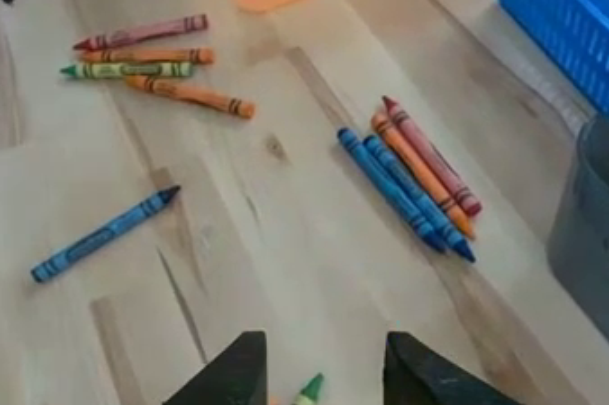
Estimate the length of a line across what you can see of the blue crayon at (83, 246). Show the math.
Physical size ≈ 9.1 cm
Edge pixels: (33, 278), (178, 188)
Size in pixels = √((178 − 33)² + (278 − 188)²) = 171 px
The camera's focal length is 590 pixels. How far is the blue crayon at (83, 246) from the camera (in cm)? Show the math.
Distance from the camera = focal length × physical size ÷ size in pixels = 590 × 9.1 ÷ 171 = 31.4 cm
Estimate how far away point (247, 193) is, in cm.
32.4
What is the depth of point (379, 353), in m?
0.273
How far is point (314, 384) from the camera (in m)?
0.267
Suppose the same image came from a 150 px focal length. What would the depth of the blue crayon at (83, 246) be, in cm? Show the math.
Distance from the camera = focal length × physical size ÷ size in pixels = 150 × 9.1 ÷ 171 = 8.0 cm
